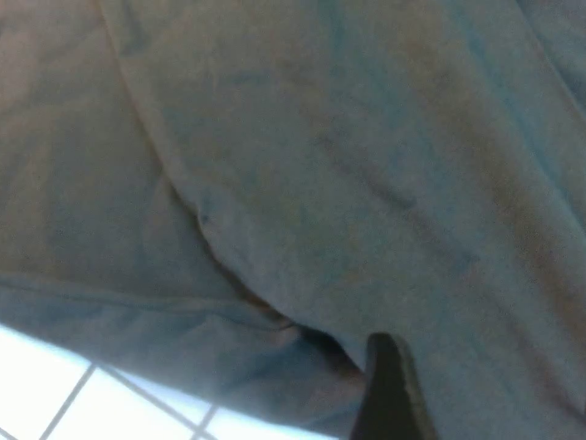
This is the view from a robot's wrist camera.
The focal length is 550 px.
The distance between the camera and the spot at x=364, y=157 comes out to 232 mm.
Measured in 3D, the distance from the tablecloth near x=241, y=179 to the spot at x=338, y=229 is 45 mm.
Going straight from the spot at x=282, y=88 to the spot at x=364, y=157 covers 45 mm.
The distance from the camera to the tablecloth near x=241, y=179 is 229 mm.
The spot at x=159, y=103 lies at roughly 233 mm from the camera.
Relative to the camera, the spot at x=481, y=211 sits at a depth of 229 mm.
